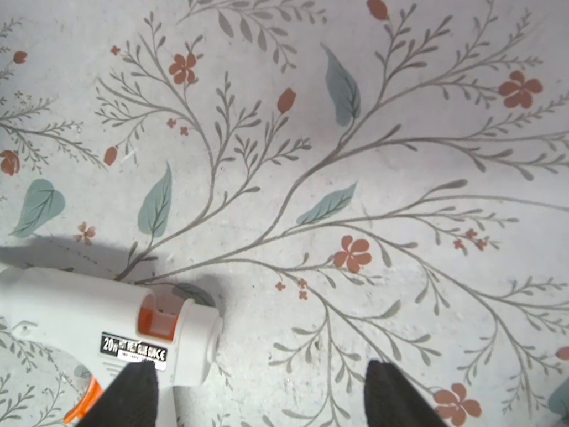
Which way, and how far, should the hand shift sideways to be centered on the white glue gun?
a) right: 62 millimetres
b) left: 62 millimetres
b
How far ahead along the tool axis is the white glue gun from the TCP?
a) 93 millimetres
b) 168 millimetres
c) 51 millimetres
c
